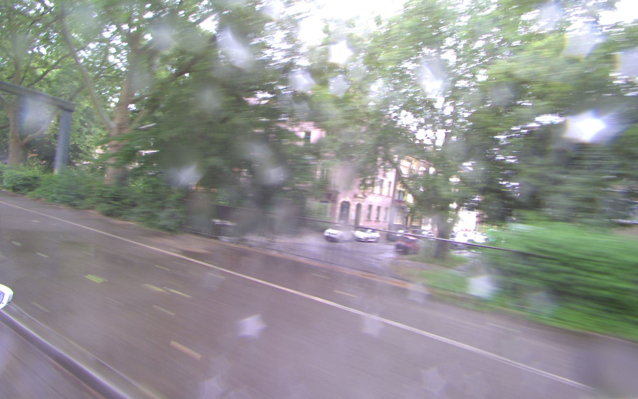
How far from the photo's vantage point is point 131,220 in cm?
1116

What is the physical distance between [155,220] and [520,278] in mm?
10594

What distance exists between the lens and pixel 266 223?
29.8ft

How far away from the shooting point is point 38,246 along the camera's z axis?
6515 mm

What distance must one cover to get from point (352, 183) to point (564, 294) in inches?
1364

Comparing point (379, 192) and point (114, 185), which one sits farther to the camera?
point (379, 192)

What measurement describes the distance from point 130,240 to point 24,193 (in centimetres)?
1376

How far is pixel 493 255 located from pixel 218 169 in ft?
20.8

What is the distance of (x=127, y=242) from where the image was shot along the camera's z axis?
7.93 meters

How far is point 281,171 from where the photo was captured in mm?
9286

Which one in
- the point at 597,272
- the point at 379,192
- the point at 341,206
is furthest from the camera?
the point at 379,192

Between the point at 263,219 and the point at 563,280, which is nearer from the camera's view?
the point at 563,280

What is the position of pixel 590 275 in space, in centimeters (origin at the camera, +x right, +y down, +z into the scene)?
(407, 97, 495)

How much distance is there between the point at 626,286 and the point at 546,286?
0.95m

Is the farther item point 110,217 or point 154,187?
point 110,217

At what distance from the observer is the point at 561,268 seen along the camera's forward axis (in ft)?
16.6

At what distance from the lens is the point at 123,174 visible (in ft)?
35.4

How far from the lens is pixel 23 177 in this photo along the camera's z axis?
16.9 metres

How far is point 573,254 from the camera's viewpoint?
5.10m

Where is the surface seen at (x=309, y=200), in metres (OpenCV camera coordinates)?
(-0.41, -0.27, 11.75)

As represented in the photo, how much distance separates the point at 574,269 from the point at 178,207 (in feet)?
32.2

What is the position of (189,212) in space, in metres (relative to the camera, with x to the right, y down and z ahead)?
(-4.02, 0.11, 10.08)

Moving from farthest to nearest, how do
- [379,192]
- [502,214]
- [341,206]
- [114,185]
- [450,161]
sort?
[379,192] > [341,206] > [450,161] > [502,214] > [114,185]
